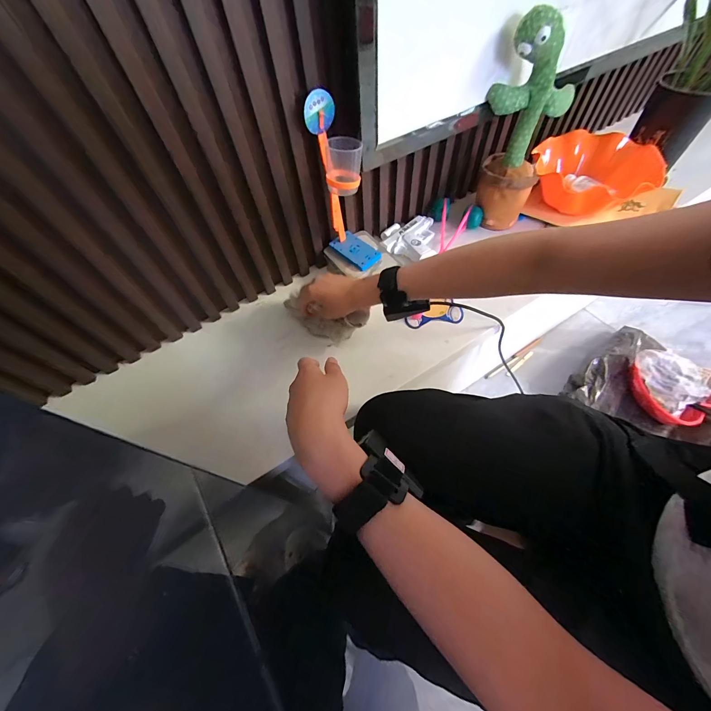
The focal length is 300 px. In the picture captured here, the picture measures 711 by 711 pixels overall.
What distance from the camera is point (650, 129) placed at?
609mm

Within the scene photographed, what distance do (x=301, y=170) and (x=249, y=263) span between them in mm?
185

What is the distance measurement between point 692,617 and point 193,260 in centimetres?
72.2

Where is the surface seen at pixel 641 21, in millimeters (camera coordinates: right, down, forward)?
(570, -663, 605)

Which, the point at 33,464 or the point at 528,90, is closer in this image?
the point at 33,464

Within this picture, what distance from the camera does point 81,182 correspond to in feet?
1.191

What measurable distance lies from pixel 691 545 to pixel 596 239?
0.970ft

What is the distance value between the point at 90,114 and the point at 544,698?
616 millimetres

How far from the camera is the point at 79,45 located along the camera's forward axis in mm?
286

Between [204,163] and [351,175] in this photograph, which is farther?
[351,175]

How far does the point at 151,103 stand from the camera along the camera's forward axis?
0.339m

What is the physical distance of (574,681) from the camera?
0.174 meters

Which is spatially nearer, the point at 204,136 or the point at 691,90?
the point at 204,136

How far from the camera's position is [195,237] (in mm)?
482

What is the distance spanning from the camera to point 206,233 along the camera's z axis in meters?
0.487

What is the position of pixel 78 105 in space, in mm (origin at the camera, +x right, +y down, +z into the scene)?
(-288, -259, 315)

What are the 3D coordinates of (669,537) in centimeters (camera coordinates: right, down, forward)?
(30.3, 17.5, 29.4)

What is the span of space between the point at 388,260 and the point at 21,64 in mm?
488

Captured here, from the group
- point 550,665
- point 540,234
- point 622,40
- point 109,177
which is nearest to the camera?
point 550,665

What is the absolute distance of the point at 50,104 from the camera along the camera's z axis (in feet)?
1.008

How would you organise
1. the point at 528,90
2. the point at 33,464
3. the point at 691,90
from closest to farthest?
1. the point at 33,464
2. the point at 528,90
3. the point at 691,90

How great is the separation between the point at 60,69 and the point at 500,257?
0.475 metres

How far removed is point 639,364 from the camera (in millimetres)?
763
